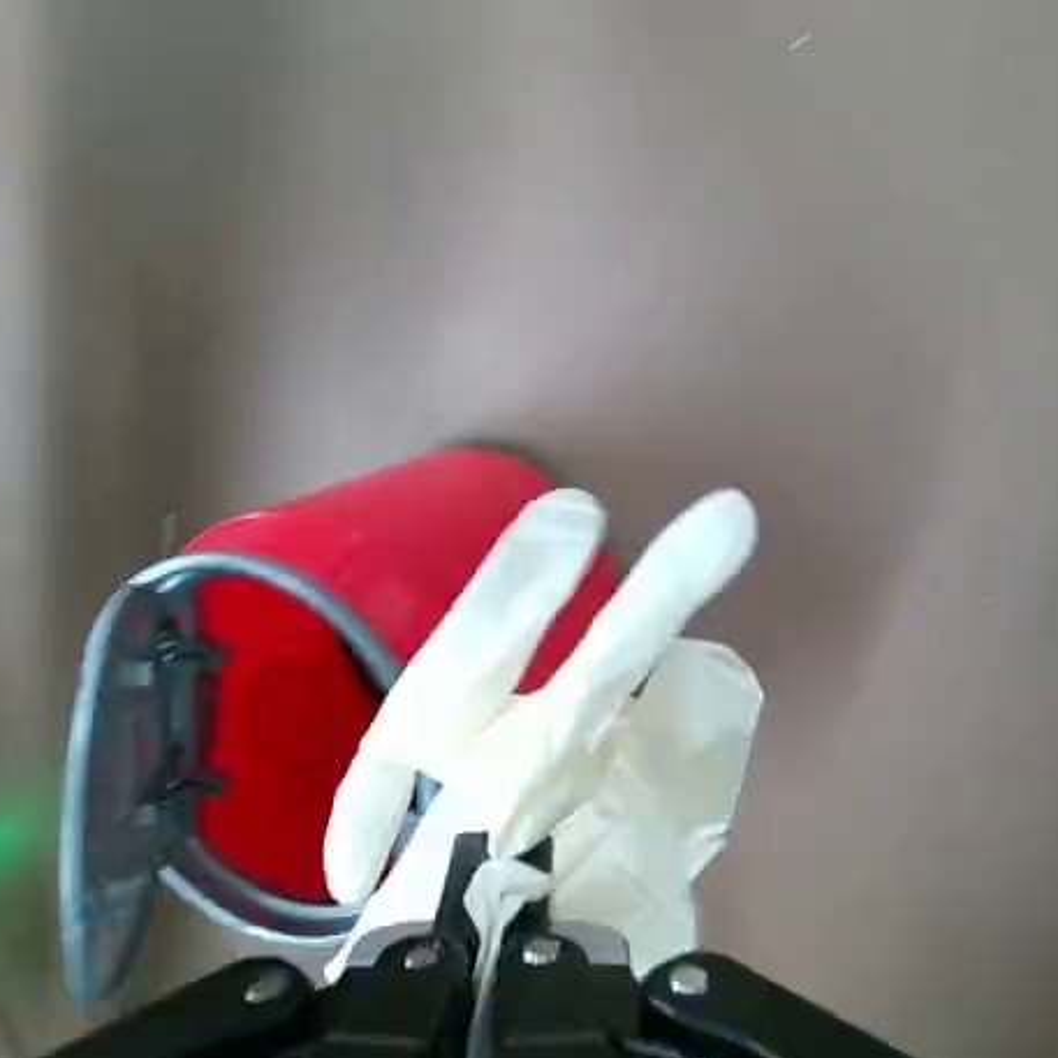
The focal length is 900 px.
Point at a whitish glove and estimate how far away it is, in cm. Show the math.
Location: (589, 762)
Edges: (367, 735), (753, 729)
Apparent span = √((753 − 367)² + (735 − 729)²) = 386 px
True span ≈ 7.1 cm
Distance from the camera = focal length × true span / apparent span = 900 × 7.1 / 386 = 16.6 cm
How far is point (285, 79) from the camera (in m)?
0.486
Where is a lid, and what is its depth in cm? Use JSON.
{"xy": [172, 649], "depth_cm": 35.3}
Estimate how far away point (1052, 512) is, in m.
0.403
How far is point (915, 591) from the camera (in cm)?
43.4
